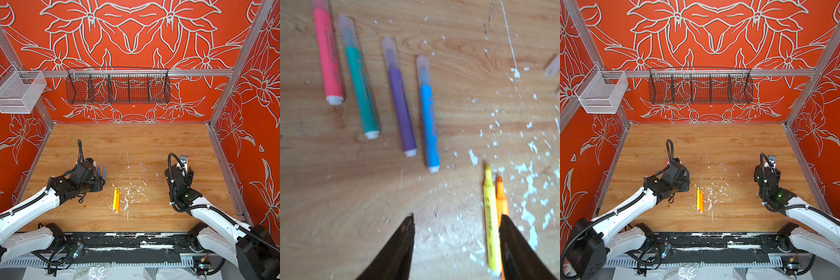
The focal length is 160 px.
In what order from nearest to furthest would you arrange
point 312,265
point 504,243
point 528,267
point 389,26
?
point 528,267, point 504,243, point 312,265, point 389,26

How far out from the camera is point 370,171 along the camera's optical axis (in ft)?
0.648

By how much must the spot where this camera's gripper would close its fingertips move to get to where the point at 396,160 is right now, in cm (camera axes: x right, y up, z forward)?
(-4.6, 2.5, 10.5)

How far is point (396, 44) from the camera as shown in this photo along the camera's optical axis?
21.1cm

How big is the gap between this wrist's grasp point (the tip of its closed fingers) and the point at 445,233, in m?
0.117

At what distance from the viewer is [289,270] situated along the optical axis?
7.42 inches

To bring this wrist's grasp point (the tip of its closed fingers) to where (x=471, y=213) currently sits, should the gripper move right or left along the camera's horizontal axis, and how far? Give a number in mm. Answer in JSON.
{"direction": "right", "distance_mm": 47}

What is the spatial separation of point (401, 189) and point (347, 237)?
0.229 feet

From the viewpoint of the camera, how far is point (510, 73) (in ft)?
0.697

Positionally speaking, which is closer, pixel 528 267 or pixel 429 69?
pixel 528 267

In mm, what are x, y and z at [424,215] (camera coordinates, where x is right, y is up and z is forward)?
(7, -85, 195)

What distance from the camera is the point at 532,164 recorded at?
0.664 ft

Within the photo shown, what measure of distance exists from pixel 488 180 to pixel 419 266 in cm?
12.4

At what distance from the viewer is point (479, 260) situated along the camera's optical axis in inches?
7.54

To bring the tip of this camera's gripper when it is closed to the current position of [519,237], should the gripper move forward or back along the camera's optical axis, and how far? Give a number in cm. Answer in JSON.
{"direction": "back", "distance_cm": 2.5}

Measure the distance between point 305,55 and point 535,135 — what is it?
30.8cm

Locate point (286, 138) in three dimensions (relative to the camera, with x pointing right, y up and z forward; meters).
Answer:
(-0.135, 0.002, 0.198)

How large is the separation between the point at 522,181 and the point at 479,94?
131mm

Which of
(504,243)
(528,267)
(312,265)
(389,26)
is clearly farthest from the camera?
(389,26)

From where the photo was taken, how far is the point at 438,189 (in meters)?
0.197

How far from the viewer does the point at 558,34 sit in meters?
0.221

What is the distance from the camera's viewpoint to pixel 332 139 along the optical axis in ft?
0.653

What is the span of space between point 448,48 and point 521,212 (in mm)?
237

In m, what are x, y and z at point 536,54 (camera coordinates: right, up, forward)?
(0.187, 0.130, 0.216)

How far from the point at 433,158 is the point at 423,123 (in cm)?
4.2

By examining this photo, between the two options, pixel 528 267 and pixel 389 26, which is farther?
pixel 389 26

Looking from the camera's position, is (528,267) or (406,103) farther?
(406,103)
